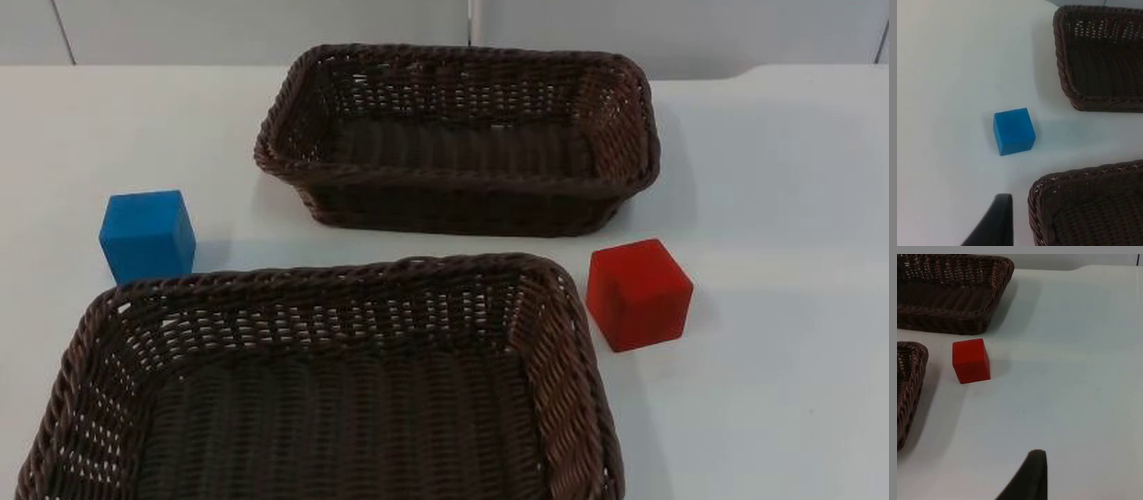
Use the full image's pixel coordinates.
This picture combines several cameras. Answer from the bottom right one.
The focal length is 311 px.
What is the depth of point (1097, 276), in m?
0.70
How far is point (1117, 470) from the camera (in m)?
0.40
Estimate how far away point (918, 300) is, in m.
0.64
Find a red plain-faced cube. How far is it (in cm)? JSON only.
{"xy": [971, 360], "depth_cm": 46.9}
